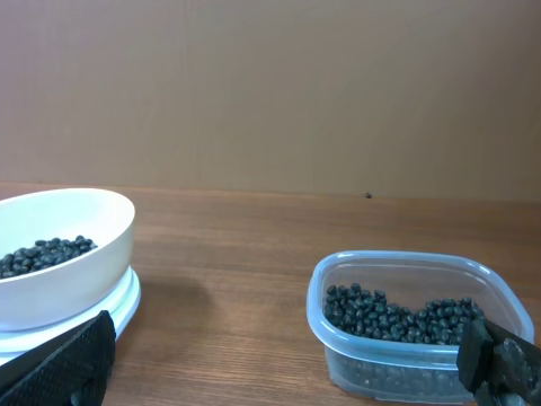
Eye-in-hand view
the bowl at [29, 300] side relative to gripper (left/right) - Left.
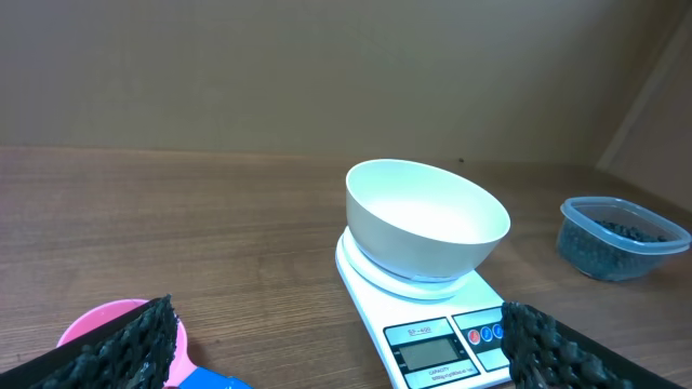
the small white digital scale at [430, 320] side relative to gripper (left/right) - Right.
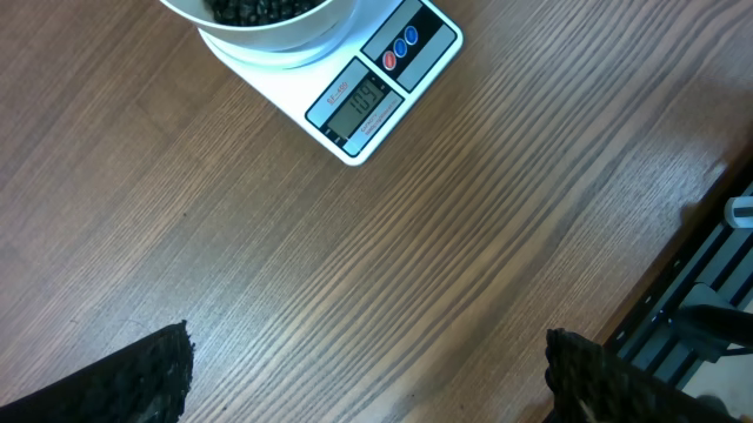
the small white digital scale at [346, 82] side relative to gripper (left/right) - Left.
